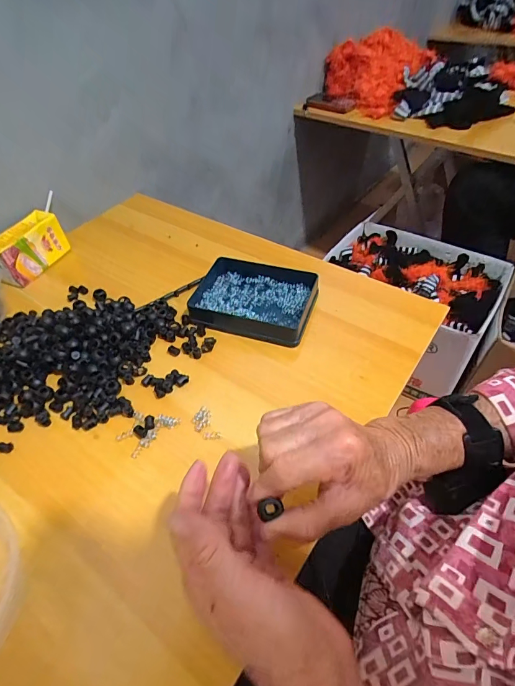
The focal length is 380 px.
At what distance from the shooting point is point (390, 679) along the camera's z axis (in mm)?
257

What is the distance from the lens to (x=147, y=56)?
0.76 metres

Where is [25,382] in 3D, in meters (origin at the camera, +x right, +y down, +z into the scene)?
(-0.264, 0.045, 0.433)

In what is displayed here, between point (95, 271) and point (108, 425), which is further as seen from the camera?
point (95, 271)

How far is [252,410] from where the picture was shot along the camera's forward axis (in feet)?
1.33

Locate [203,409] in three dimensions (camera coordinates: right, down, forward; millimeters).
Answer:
(-57, 71, 402)

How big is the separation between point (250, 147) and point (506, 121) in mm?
641

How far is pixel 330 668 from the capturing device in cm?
19.3

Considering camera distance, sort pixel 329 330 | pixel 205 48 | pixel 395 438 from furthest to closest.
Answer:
pixel 205 48 > pixel 329 330 > pixel 395 438

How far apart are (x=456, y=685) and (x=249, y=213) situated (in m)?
1.07

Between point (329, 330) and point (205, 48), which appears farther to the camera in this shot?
point (205, 48)

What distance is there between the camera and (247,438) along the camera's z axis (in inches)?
15.05

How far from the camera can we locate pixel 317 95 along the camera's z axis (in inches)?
39.99

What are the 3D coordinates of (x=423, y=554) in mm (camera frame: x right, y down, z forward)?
(129, 165, 296)

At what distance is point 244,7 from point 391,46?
1.505 feet

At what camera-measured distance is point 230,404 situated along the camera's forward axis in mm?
410

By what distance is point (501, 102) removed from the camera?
98.0 cm

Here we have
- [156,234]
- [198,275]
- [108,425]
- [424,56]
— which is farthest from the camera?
[424,56]

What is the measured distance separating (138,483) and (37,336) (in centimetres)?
22.7

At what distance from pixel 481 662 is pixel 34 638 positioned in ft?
1.00

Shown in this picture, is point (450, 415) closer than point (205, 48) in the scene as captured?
Yes

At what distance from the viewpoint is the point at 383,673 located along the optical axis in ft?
0.86
